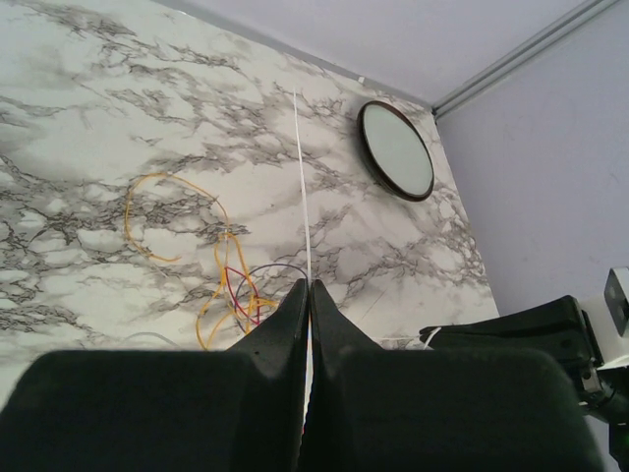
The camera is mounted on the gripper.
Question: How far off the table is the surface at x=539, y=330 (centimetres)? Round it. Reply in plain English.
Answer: Its height is 24 cm.

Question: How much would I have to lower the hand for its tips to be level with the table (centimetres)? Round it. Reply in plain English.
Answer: The drop is 27 cm.

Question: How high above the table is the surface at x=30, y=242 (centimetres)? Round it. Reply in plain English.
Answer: It's 0 cm up.

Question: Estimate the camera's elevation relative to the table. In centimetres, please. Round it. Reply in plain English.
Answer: The camera is at 38 cm.

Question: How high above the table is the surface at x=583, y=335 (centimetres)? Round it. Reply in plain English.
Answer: Its height is 27 cm.

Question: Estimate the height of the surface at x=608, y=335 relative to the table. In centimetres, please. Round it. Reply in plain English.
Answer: It's 28 cm up.

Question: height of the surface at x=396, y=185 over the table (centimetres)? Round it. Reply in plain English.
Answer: Its height is 3 cm.

